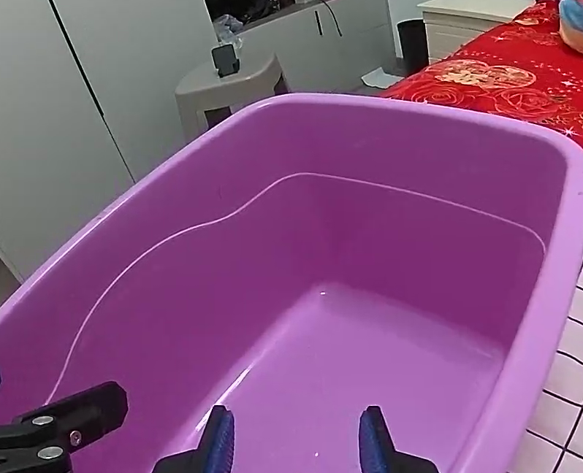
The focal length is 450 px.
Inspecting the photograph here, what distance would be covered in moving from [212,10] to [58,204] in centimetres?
96.2

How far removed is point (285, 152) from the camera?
355 mm

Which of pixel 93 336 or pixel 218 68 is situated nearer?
pixel 93 336

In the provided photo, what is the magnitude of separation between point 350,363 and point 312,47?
177.9cm

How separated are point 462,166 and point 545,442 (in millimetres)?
204

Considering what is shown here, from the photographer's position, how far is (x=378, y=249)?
14.37 inches

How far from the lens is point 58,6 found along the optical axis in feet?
3.635

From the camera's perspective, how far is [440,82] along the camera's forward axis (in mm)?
779

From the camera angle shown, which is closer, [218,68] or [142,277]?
[142,277]

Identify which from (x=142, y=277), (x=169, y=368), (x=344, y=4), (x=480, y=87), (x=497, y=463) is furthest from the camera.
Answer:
(x=344, y=4)

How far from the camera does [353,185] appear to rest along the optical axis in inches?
13.56

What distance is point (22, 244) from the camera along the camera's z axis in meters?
1.291

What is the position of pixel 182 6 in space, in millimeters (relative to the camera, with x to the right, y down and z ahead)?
(-371, -819, 1392)

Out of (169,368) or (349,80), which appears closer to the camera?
(169,368)

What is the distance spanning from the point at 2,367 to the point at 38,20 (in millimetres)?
1285

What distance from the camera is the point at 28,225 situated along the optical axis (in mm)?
1291

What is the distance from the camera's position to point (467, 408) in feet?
0.979

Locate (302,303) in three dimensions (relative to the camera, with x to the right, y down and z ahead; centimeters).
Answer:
(1.0, 6.2, 41.6)

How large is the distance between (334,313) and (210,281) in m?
0.126

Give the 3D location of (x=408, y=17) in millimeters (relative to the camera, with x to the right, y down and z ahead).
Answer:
(580, -1154, 2069)

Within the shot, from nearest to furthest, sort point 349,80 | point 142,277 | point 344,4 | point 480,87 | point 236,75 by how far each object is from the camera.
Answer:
point 142,277, point 480,87, point 236,75, point 344,4, point 349,80

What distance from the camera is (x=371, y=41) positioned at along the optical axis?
6.912ft

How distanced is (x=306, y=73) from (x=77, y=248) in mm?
1806
